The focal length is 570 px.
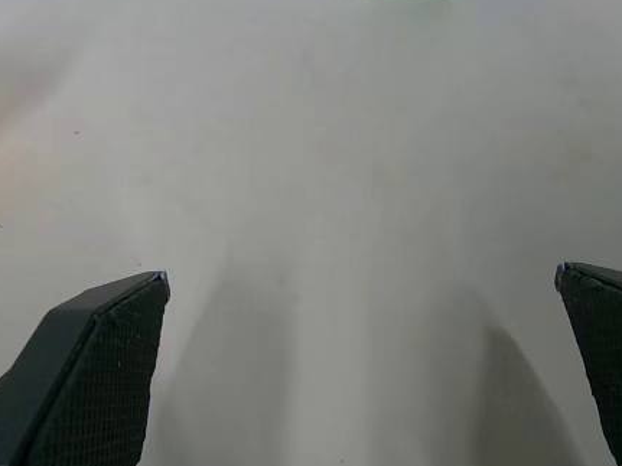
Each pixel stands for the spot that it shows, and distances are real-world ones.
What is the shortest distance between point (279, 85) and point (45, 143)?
6.7cm

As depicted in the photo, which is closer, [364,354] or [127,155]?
[364,354]

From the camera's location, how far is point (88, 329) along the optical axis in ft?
0.24

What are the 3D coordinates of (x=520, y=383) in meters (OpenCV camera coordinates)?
(0.038, 0.028, 0.103)

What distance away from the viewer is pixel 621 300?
0.08 meters

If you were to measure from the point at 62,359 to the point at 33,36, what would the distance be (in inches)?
6.20

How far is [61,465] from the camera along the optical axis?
61 millimetres

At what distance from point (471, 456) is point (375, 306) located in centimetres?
3.4

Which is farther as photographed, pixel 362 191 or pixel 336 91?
pixel 336 91

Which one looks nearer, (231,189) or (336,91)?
(231,189)

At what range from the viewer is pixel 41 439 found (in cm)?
5.8

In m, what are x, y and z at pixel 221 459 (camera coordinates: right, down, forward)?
(-0.015, 0.038, 0.093)

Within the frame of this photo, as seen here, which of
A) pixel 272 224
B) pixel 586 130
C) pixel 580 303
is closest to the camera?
pixel 580 303

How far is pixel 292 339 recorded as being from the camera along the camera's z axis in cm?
11.0

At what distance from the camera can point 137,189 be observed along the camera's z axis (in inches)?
5.48

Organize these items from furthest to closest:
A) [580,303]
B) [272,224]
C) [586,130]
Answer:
[586,130] > [272,224] > [580,303]

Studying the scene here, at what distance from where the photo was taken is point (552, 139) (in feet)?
0.51

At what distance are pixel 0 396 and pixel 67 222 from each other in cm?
7.6

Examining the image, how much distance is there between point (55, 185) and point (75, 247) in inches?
0.92

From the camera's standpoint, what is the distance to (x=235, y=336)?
11.0cm

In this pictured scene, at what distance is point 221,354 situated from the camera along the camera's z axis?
0.353 ft

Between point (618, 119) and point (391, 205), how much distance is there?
77mm

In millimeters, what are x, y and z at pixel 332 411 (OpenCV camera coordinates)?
(4, 32, 100)
